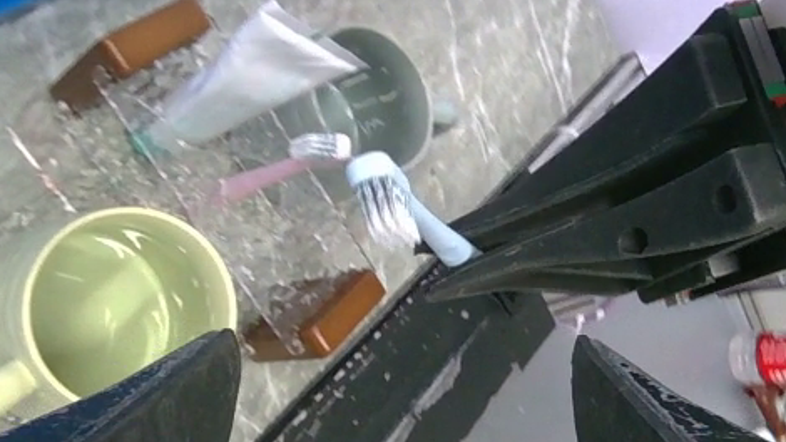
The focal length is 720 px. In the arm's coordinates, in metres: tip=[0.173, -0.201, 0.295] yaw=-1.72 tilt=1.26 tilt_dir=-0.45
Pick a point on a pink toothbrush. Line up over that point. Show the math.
Pink toothbrush: pixel (318, 148)
Spot straight below the gripper: (17, 403)
Error right in the picture ≈ 0.041 m
Error up in the picture ≈ 0.087 m
Picture right, in the arm's axes = (cos(yaw), sin(yaw)) = (cos(-1.72), sin(-1.72)) = (-0.149, -0.989)
Picture up, in the arm's axes = (-sin(yaw), cos(yaw)) = (0.989, -0.149)
Move = error right × picture right + error up × picture up = 0.041 × (-0.149, -0.989) + 0.087 × (0.989, -0.149) = (0.080, -0.054) m
Target = tip + move = (0.173, -0.201) + (0.080, -0.054) = (0.253, -0.255) m
Distance to move = √(0.080² + (-0.054)²) = 0.097 m
Already lined up (within 0.02 m)? 0.097 ≥ 0.02, so no
